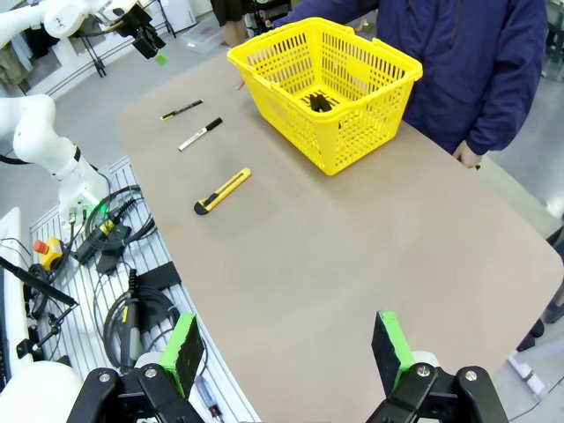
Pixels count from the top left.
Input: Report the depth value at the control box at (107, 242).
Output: 26.9 inches
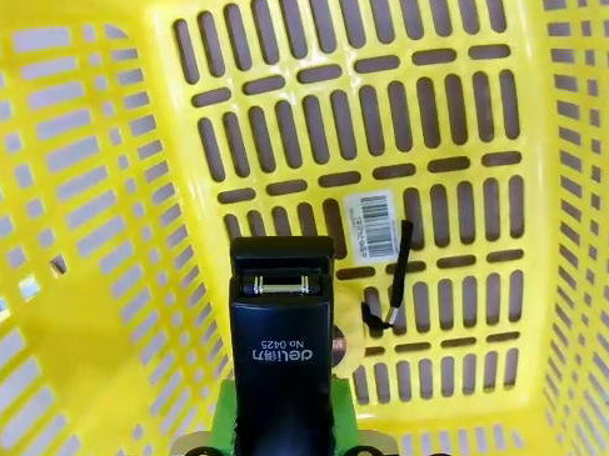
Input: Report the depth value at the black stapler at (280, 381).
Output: 4.5 inches
